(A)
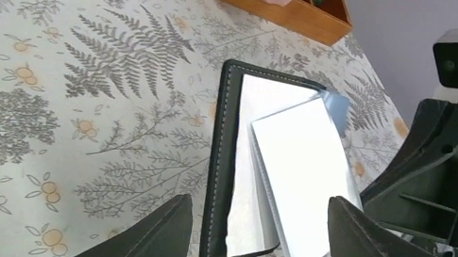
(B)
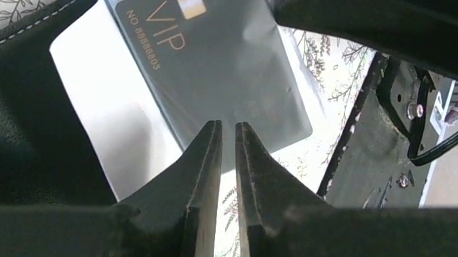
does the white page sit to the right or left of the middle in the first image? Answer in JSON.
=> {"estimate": "right"}
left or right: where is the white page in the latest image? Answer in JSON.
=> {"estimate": "left"}
